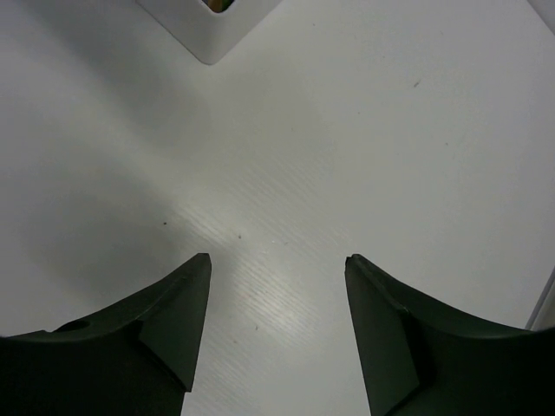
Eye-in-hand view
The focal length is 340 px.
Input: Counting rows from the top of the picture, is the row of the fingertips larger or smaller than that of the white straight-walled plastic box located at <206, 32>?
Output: The row number is larger for the fingertips.
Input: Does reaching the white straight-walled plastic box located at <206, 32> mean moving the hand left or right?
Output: My answer: left.
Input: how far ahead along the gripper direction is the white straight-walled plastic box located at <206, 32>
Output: The white straight-walled plastic box located at <206, 32>: 0.177 m.
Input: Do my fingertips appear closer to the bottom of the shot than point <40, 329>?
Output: No.
